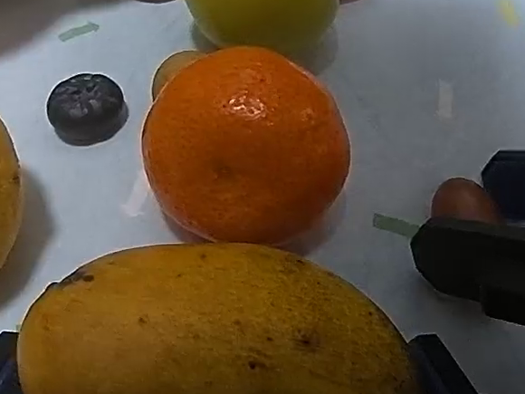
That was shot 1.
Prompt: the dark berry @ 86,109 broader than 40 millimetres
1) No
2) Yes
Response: 1

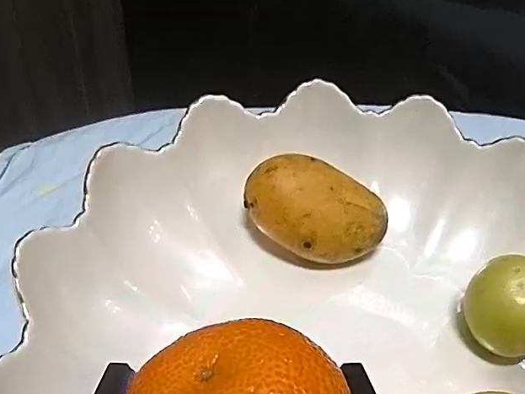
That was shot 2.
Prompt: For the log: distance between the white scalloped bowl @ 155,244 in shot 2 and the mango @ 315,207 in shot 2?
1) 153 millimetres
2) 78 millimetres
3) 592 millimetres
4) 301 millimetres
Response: 2

